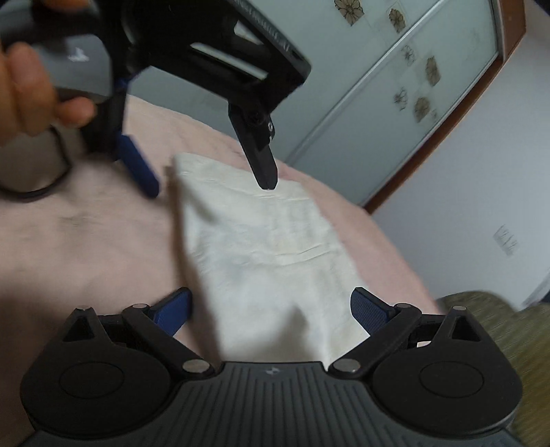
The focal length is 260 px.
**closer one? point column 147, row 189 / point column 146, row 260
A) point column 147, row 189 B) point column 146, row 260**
B)

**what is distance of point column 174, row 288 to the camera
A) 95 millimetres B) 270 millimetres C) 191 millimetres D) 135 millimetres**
D)

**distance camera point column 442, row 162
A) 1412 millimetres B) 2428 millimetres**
A)

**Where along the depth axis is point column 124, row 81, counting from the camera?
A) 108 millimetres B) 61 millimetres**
A)

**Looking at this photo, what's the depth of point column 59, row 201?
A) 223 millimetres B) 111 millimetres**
B)

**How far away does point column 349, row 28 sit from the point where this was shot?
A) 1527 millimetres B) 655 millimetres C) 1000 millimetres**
B)

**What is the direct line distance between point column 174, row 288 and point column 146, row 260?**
23 millimetres.

